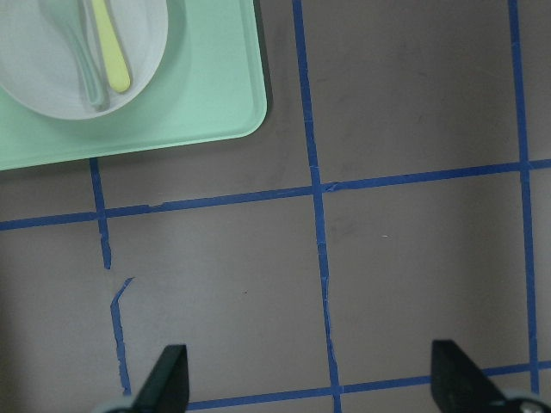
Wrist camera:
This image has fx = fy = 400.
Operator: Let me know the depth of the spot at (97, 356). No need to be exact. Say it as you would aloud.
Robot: Four hundred sixty-four millimetres
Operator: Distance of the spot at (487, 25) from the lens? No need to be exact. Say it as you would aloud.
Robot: Four hundred thirty-one millimetres
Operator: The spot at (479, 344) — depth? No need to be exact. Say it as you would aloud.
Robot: Four hundred seventy millimetres
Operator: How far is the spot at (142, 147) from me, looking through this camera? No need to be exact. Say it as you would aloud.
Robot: Four hundred thirty-five millimetres
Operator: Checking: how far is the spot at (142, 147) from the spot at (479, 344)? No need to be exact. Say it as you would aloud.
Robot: Four hundred forty-nine millimetres
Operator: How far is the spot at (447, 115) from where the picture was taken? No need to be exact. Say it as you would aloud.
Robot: Four hundred forty-one millimetres
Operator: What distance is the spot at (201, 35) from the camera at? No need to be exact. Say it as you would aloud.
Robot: Four hundred twenty-five millimetres
